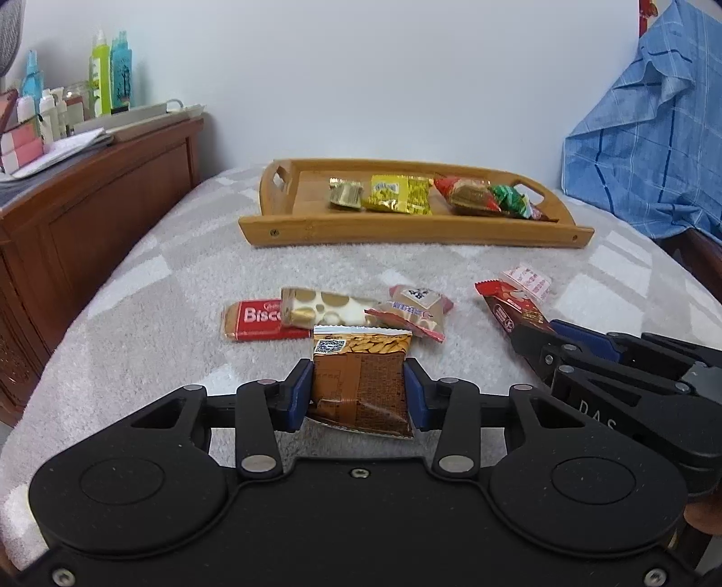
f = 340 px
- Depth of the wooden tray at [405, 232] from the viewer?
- Roughly 300 millimeters.
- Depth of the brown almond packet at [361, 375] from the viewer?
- Roughly 143 millimeters.
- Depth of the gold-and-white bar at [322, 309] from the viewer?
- Roughly 199 millimeters.
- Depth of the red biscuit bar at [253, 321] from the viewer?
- Roughly 206 millimeters.
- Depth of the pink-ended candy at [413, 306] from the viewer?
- Roughly 193 millimeters.
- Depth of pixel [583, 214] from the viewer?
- Roughly 478 millimeters.
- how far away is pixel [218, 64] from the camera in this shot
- Roughly 530 millimeters.
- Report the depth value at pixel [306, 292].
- Roughly 207 millimeters.
